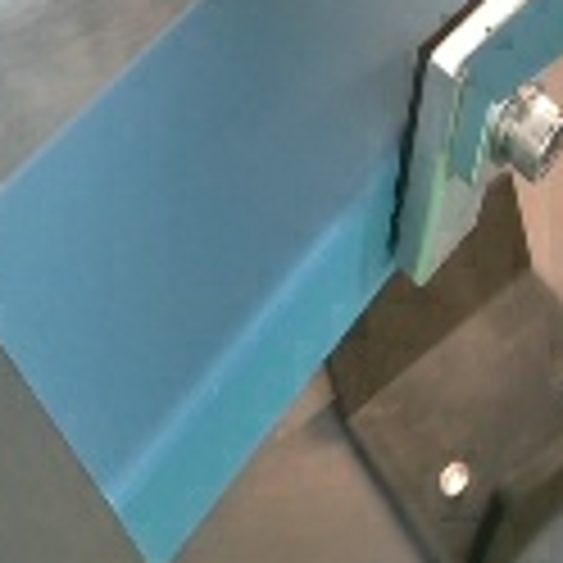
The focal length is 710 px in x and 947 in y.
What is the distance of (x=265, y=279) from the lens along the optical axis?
0.388 ft

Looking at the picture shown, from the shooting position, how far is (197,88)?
0.135 metres

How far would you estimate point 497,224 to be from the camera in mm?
347

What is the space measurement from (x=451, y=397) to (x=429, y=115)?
0.725ft

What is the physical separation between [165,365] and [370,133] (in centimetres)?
4.9

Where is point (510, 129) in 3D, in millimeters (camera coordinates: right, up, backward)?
(36, 18, -110)

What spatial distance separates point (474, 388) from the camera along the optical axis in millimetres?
325

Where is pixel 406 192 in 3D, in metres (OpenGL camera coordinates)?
(0.023, 0.012, -0.131)

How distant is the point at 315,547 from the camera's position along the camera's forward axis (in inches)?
11.65

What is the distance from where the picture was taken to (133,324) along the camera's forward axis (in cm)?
11.6

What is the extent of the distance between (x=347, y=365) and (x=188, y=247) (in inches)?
7.94

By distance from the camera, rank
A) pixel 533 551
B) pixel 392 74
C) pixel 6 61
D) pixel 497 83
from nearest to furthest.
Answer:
pixel 497 83
pixel 392 74
pixel 533 551
pixel 6 61

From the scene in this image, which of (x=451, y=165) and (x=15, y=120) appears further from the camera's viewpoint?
(x=15, y=120)

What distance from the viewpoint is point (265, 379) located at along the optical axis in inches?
4.90

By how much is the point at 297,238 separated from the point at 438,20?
0.158 feet

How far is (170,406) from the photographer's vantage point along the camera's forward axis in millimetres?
110

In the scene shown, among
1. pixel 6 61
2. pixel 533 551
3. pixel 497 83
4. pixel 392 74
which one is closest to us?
pixel 497 83

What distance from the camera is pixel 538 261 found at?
37.2cm

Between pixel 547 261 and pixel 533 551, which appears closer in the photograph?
pixel 533 551

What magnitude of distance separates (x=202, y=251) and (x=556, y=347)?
260 mm

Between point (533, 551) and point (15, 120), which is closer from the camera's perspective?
point (533, 551)

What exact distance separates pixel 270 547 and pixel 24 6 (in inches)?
9.23

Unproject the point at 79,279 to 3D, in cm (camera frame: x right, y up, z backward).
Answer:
(-3.4, 0.0, -11.9)
